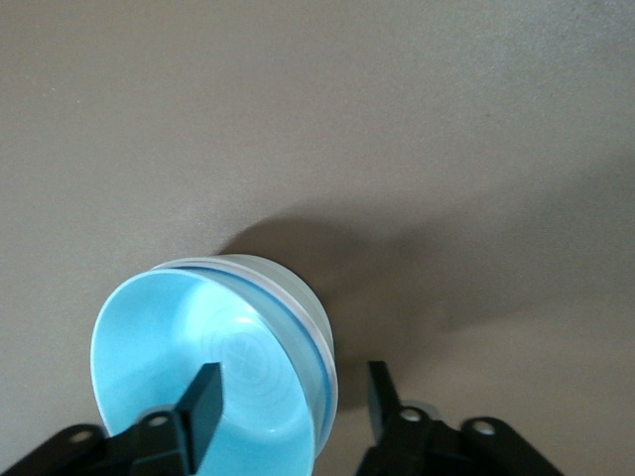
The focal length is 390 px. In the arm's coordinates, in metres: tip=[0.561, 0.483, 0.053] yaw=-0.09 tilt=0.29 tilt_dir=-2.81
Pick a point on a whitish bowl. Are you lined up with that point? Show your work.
Whitish bowl: at (306, 298)
Going straight down, the gripper lands at: (321, 330)
Gap right in the picture ≈ -0.004 m
Gap up in the picture ≈ 0.024 m
Picture right, in the arm's axes = (cos(yaw), sin(yaw)) = (cos(-0.09), sin(-0.09)) = (0.996, -0.090)
Picture up, in the arm's axes = (-sin(yaw), cos(yaw)) = (0.090, 0.996)
Move = gap right × picture right + gap up × picture up = -0.004 × (0.996, -0.090) + 0.024 × (0.090, 0.996) = (-0.002, 0.024) m
New position = tip + move = (0.561, 0.483) + (-0.002, 0.024) = (0.559, 0.507) m
Length of the move = √((-0.002)² + 0.024²) = 0.024 m
Lined up (within 0.02 m)? 0.024 ≥ 0.02, so no
